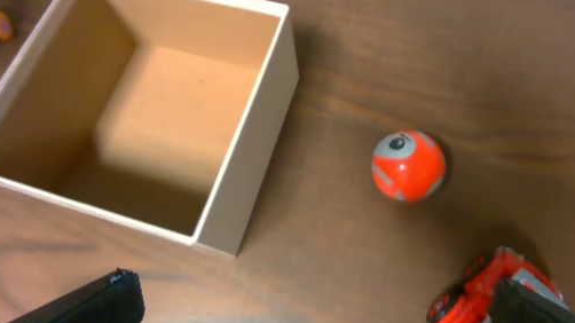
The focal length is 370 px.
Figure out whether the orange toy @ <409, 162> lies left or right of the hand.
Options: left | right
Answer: right
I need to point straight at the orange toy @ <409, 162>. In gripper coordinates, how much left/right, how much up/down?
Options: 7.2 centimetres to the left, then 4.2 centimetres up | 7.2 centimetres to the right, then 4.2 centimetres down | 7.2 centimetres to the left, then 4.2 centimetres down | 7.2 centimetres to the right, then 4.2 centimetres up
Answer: 7.2 centimetres to the right, then 4.2 centimetres down
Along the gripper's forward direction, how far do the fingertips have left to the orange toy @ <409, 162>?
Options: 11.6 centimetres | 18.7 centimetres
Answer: 18.7 centimetres
